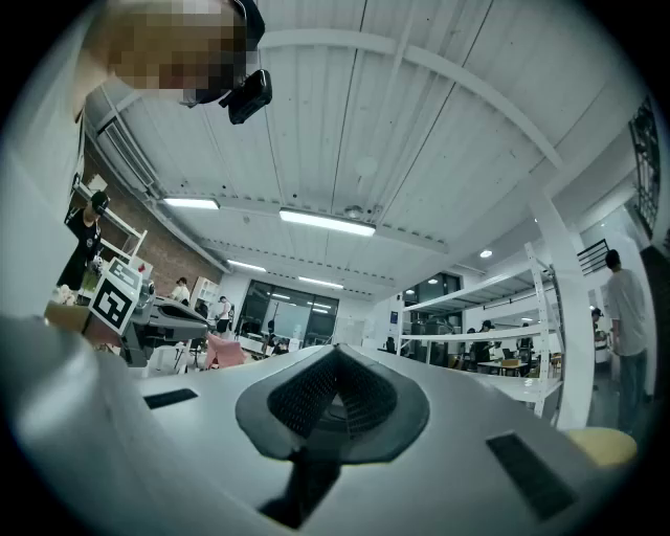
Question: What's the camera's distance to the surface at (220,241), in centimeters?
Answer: Depth: 384 cm.

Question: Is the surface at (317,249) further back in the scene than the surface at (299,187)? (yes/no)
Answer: yes

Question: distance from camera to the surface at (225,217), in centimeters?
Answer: Around 274 cm.

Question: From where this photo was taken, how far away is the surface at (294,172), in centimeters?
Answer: 168 cm from the camera.

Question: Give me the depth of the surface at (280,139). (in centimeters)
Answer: About 131 cm.

